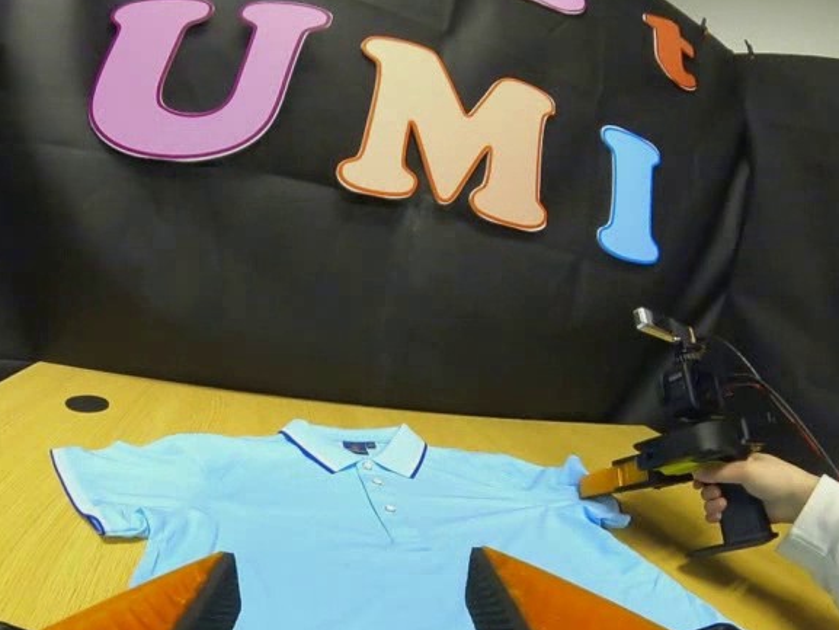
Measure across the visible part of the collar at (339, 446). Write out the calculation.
True size ≈ 14.4 cm
Opposite edges: (293, 443), (425, 453)
Size in pixels = sqrt((425 - 293)^2 + (453 - 443)^2) = 132 px
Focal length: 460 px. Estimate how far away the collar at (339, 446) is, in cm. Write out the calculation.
Distance = focal length * true size / size in pixels = 460 * 14.4 / 132 = 50.2 cm
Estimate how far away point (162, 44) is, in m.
0.46
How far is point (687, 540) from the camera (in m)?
0.36
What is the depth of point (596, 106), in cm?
59.9
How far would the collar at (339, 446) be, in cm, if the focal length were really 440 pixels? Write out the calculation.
Distance = focal length * true size / size in pixels = 440 * 14.4 / 132 = 48.0 cm
